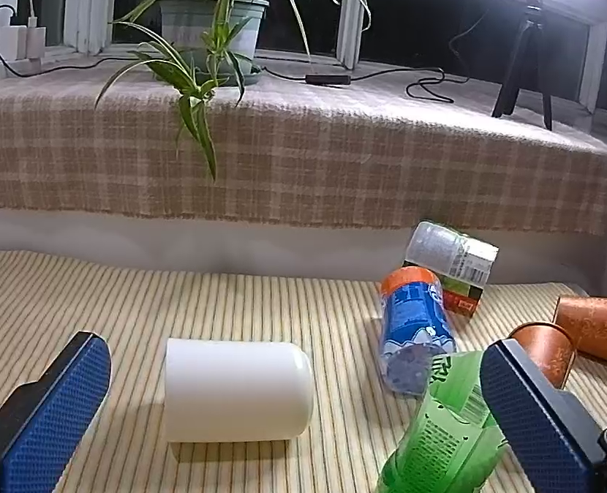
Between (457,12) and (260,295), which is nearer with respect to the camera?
(260,295)

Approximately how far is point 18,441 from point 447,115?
56.9cm

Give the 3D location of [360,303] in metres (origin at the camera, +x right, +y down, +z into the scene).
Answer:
(0.064, 0.064, 0.496)

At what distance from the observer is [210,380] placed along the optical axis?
26.9 cm

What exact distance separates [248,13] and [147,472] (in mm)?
529

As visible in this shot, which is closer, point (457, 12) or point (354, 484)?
point (354, 484)

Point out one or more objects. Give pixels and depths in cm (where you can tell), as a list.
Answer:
- potted plant (213,24)
- white cup (237,401): 27.1 cm

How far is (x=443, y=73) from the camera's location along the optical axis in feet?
4.140

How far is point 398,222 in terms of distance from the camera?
534 mm

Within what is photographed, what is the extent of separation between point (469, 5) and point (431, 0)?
0.132m

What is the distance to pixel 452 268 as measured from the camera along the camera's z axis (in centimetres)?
46.9

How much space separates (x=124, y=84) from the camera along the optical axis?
47.2cm

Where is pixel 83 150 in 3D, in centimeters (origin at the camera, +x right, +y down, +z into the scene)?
(-23.8, -10.1, 43.9)

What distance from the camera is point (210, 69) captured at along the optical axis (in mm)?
413

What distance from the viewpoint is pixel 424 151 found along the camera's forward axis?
49.5 centimetres

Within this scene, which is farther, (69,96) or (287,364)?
(69,96)

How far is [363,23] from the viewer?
3.780ft

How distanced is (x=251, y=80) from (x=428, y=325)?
1.287 feet
